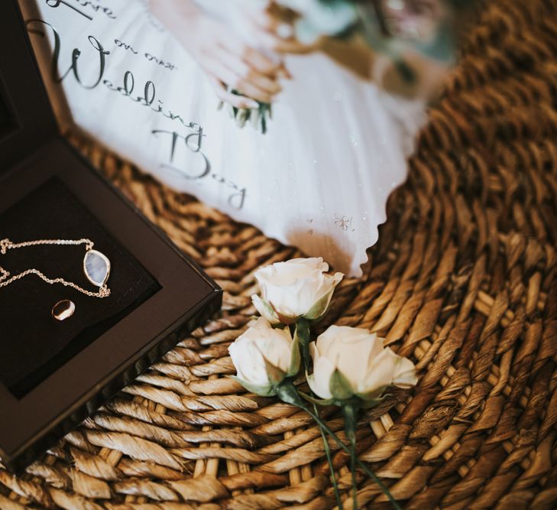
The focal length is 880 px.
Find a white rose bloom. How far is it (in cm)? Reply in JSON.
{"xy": [357, 362], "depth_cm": 30.9}
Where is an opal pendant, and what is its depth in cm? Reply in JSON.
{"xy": [96, 267], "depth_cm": 35.0}
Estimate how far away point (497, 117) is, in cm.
41.7
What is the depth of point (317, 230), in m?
0.358
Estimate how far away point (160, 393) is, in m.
0.341
